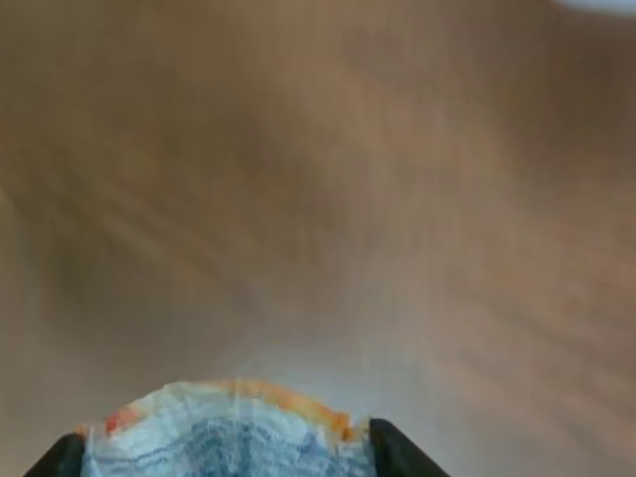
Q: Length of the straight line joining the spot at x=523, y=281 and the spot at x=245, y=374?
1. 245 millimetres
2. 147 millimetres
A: 2.
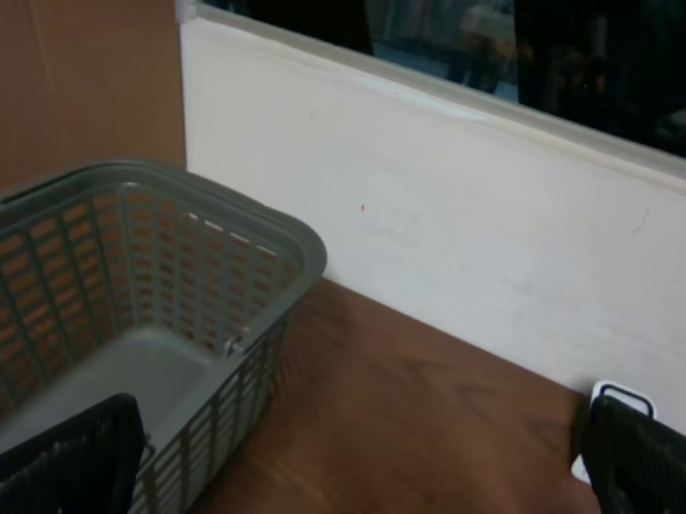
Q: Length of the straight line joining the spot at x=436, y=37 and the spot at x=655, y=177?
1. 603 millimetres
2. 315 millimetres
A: 2.
